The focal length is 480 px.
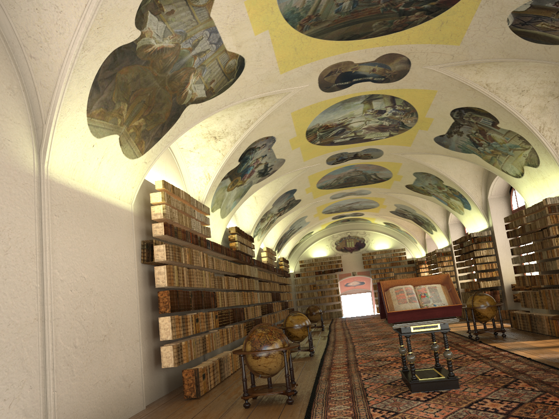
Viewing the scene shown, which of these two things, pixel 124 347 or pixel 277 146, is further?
pixel 277 146

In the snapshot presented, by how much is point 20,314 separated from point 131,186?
13.8 feet

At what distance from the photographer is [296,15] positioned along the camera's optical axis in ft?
31.5

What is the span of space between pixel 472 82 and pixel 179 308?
374 inches

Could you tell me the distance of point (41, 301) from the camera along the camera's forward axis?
692 cm

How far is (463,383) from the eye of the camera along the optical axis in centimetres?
854

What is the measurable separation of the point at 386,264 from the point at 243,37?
30791 mm

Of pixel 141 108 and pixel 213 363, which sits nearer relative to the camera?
pixel 141 108

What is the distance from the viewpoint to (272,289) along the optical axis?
26234 mm

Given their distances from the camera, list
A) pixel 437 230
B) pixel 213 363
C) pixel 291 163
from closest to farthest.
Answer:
pixel 213 363 → pixel 291 163 → pixel 437 230

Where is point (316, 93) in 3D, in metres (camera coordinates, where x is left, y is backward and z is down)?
(-1.03, -13.49, -3.50)

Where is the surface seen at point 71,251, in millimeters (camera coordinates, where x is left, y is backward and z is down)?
(3319, -7715, 511)

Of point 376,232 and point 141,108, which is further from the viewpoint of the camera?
point 376,232

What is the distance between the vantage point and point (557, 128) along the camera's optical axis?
13.6 meters

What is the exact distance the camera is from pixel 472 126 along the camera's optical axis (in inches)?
609

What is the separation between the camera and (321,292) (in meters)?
38.4

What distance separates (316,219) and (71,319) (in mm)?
27089

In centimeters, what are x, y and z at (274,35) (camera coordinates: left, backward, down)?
(10, -1002, -380)

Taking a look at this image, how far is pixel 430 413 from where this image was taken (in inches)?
269

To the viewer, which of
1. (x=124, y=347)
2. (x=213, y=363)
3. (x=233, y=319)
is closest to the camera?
(x=124, y=347)

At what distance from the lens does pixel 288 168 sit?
19.3 meters

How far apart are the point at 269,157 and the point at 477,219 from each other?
11.3 metres

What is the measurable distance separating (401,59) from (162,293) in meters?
8.11
